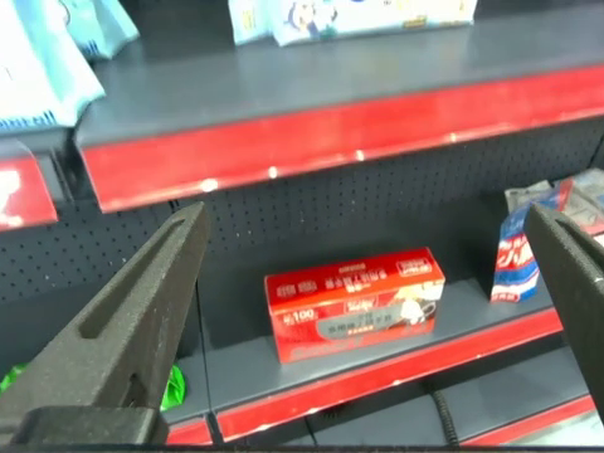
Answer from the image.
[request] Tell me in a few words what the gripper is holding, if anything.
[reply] Nothing; it's empty.
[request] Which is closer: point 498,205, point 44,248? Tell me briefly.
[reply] Pretty sure it's point 44,248.
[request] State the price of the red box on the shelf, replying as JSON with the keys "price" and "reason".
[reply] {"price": null, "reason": "The photo doesn't show what the box costs, so I can't tell."}
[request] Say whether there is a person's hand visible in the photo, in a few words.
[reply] No, there isn't.
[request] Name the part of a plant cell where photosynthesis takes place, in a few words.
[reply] The chloroplast.
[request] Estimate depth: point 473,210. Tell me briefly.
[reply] Close to 824 mm.
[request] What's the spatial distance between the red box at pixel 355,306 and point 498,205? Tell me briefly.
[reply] Approximately 461 mm.
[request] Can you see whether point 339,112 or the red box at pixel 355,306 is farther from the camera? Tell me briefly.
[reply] The farther one is the red box at pixel 355,306.
